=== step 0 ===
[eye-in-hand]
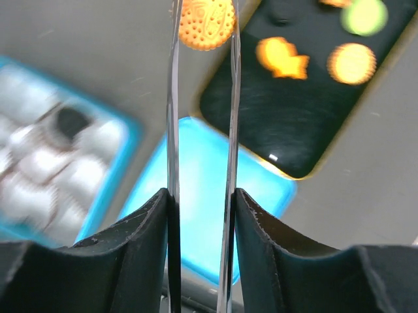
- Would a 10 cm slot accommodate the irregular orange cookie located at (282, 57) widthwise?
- yep
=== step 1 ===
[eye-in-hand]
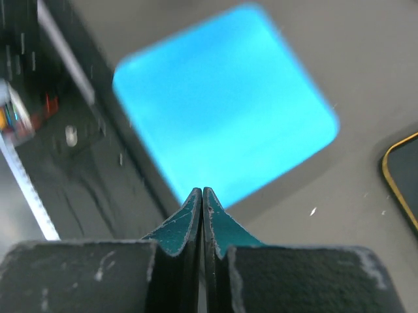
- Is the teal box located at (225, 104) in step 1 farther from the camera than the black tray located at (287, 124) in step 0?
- nope
